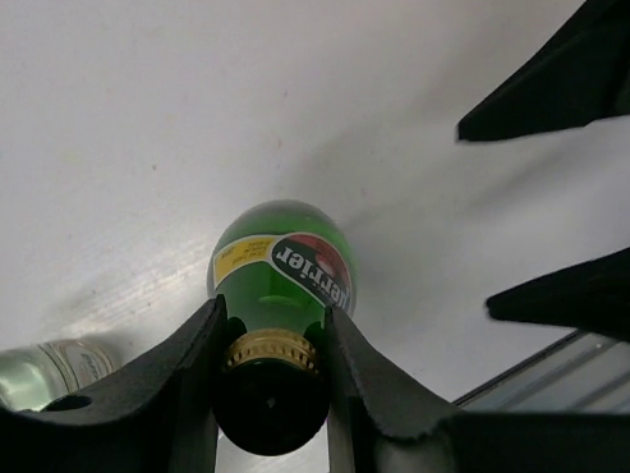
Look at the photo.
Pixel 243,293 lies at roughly 16 centimeters from the camera.
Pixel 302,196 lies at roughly 41 centimeters from the camera.
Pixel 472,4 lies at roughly 43 centimeters from the camera.
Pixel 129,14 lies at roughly 42 centimeters from the camera.
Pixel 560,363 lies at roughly 40 centimeters from the camera.
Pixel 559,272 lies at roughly 16 centimeters from the camera.
